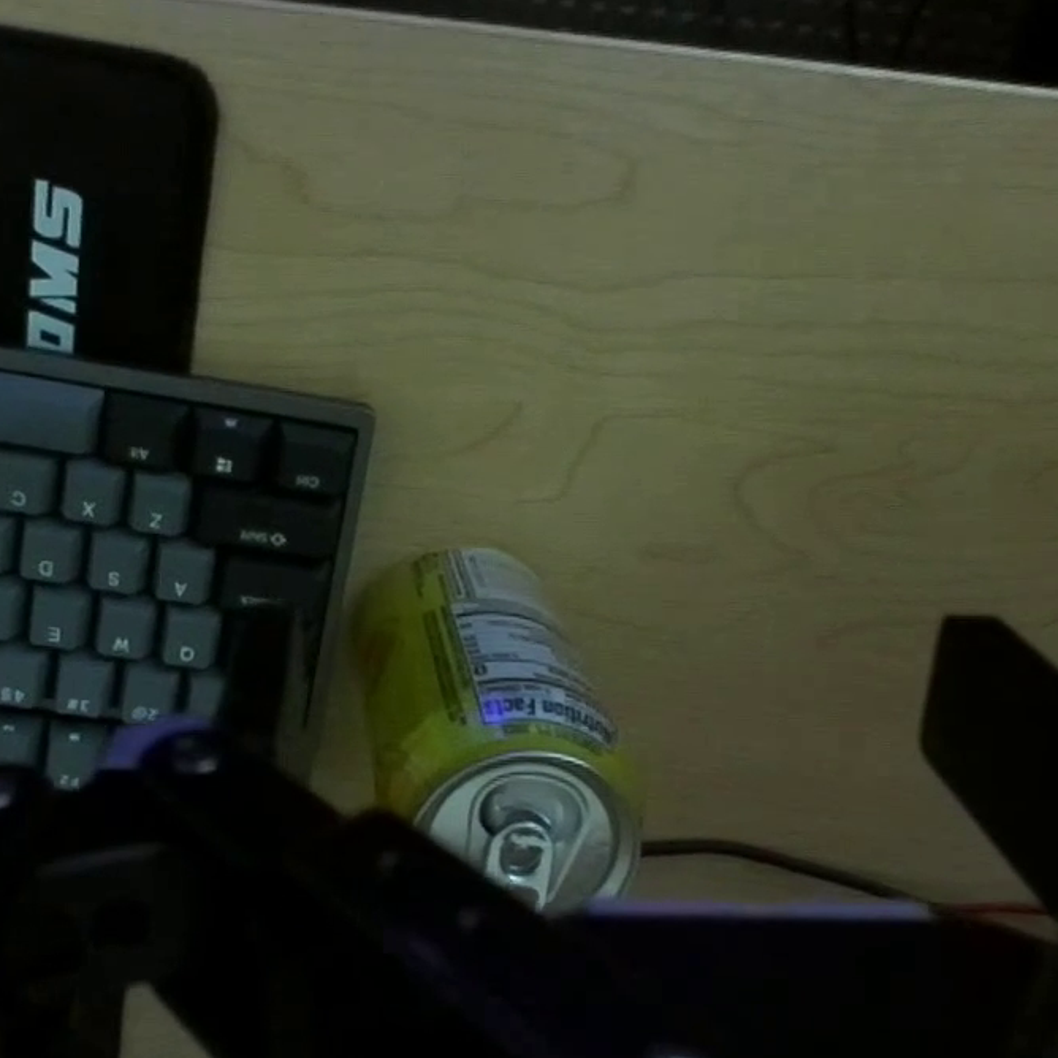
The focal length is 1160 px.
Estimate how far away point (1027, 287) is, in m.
0.36
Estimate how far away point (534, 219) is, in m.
0.35
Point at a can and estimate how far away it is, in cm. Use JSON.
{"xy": [504, 773], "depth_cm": 26.8}
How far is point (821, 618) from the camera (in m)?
0.39
